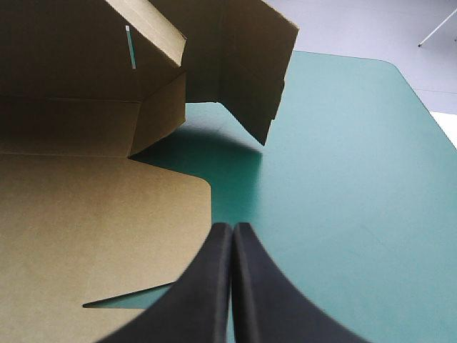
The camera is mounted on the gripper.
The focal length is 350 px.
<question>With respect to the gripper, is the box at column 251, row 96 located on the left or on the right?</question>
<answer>I'd say right.</answer>
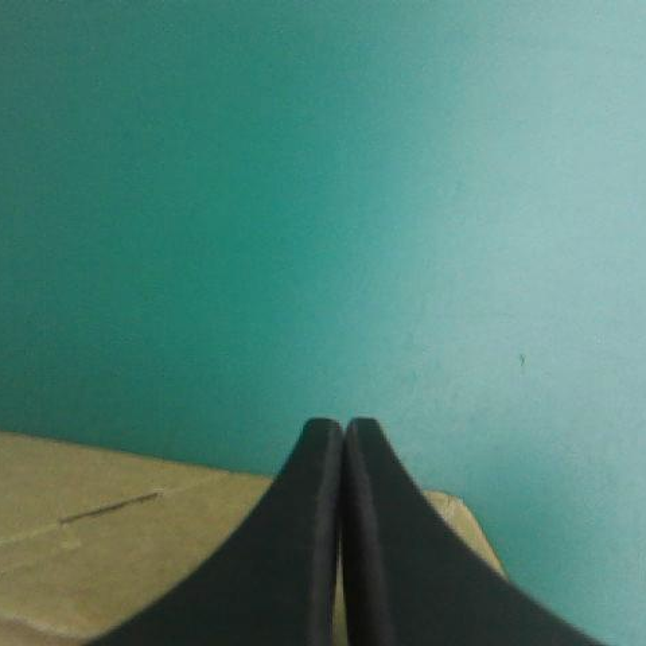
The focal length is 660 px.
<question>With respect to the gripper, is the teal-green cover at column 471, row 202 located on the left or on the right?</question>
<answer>I'd say right.</answer>
